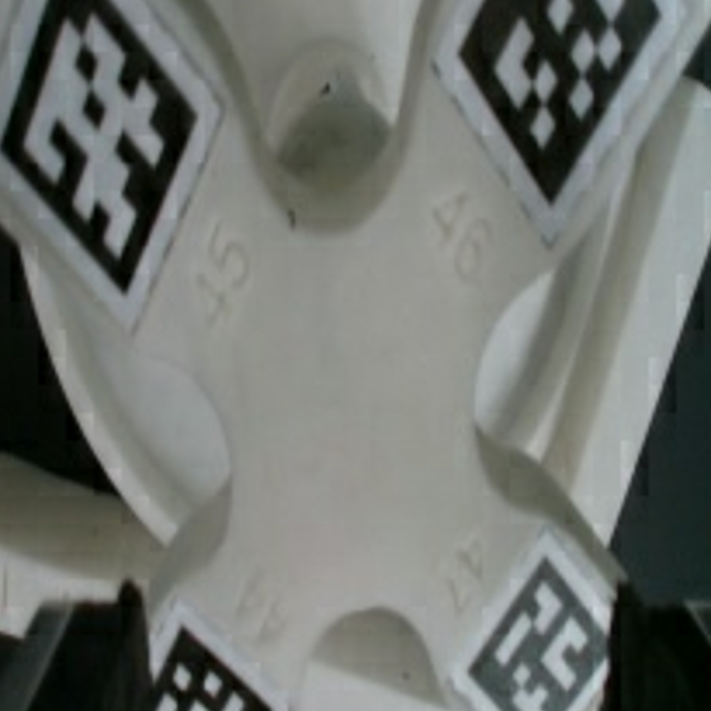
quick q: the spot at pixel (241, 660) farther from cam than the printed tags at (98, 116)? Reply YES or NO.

YES

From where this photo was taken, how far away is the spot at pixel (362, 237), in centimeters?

roughly 8.5 cm

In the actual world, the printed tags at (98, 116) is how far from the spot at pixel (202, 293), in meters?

roughly 0.020 m

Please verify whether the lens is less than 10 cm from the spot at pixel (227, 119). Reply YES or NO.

YES

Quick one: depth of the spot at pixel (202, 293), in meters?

roughly 0.084 m

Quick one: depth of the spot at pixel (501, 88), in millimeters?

roughly 77 mm

